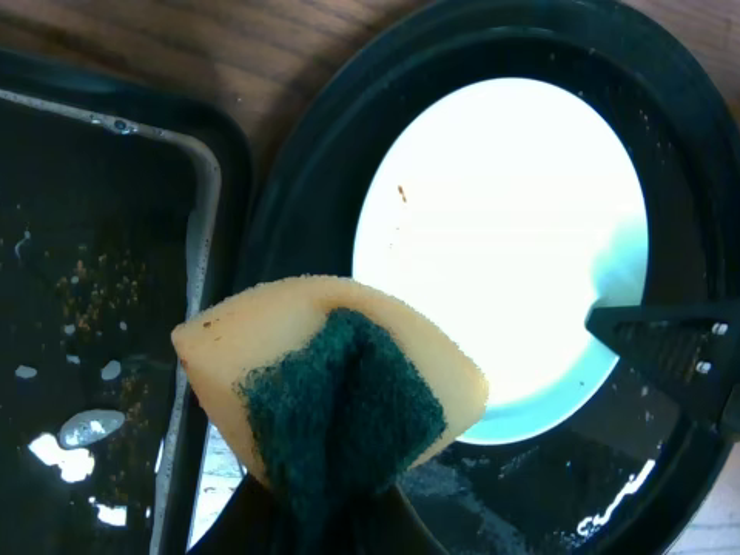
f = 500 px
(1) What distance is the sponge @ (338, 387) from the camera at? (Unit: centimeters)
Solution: 7.6 cm
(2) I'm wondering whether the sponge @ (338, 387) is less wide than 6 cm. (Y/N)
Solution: Y
